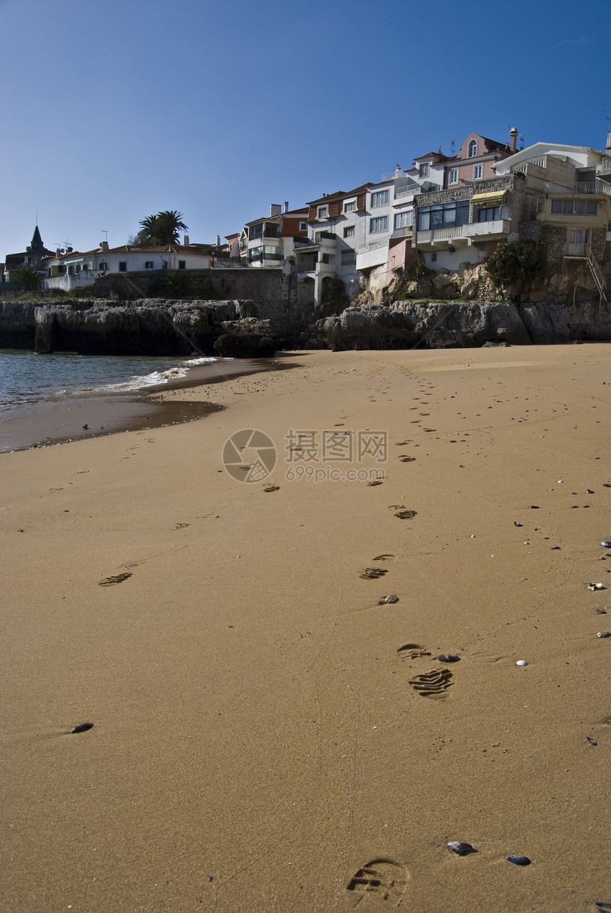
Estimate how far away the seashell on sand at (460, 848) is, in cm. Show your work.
Edge pixels: (447, 846), (477, 850)
Actual span ~ 10.2 cm
Span in pixels = sqrt((477 - 447)**2 + (850 - 846)**2) = 30 px
Focal length ~ 570 px
Distance from the camera = focal length * actual span / span in pixels = 570 * 10.2 / 30 = 193.8 cm
